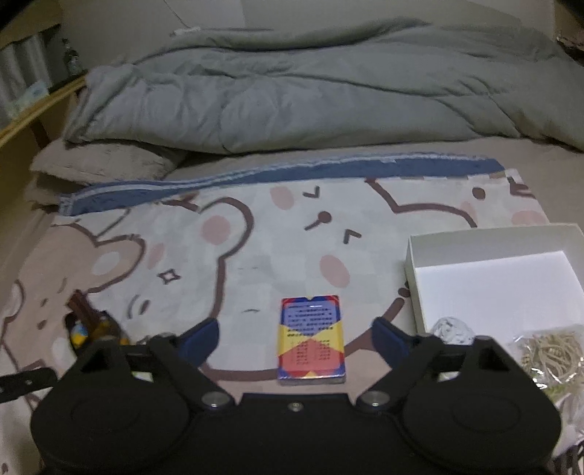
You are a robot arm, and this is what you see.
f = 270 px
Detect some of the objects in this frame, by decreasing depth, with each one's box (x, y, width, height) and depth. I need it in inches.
1. gray comforter: [65, 19, 519, 135], 18.0 in
2. beige fluffy pillow: [30, 138, 158, 47], 18.0 in
3. colorful card box: [277, 296, 69, 89], 9.2 in

